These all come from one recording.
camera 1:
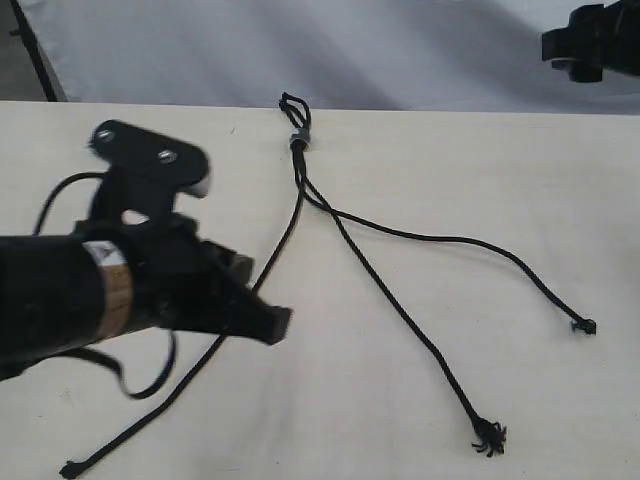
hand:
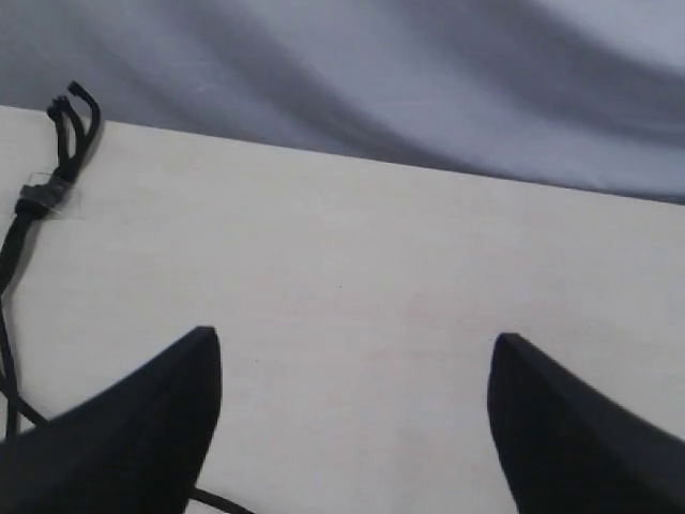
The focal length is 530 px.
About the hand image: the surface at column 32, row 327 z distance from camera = 40.3 centimetres.
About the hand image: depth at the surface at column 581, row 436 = 7.9 centimetres.
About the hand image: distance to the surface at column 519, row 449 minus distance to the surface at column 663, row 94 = -64.0 centimetres.
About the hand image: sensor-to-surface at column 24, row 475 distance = 6.0 centimetres.
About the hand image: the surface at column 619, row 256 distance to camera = 50.9 centimetres.
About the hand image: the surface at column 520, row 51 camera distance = 72.2 centimetres.
